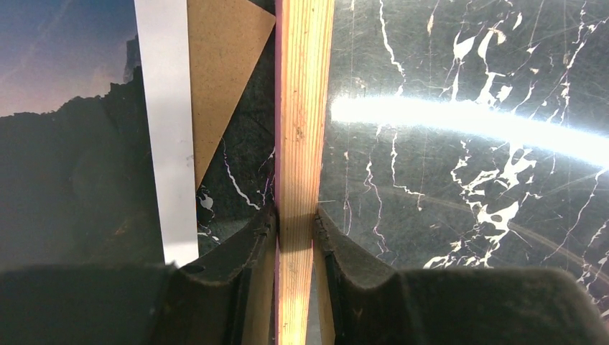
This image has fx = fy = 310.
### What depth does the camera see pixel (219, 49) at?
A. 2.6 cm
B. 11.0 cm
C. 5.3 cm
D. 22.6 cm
B.

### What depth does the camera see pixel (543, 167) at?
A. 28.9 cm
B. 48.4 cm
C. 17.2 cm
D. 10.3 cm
C.

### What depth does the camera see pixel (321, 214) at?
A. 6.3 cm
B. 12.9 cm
B.

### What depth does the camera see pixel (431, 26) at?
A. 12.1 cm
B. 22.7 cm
A.

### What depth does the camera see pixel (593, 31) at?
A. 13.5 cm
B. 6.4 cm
A.

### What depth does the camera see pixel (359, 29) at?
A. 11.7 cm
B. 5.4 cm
A.

